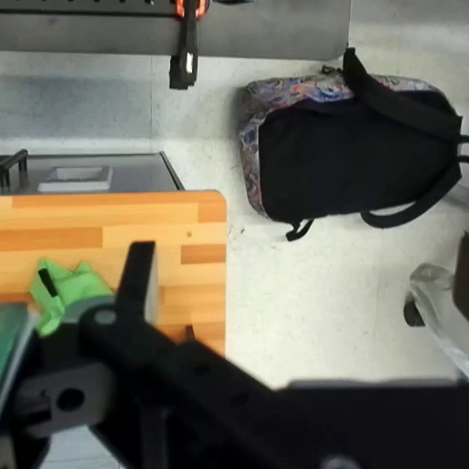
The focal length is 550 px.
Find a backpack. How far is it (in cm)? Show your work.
Position in the image: (351, 138)
Opposite edges: (245, 182), (453, 109)
Span in pixels = √((453 - 245)² + (182 - 109)²) = 220 px
Actual span ≈ 45.1 cm
Depth = focal length · actual span / span in pixels = 550 · 45.1 / 220 = 112.8 cm
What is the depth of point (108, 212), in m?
0.76
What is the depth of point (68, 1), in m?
0.59
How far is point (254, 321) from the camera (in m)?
1.41
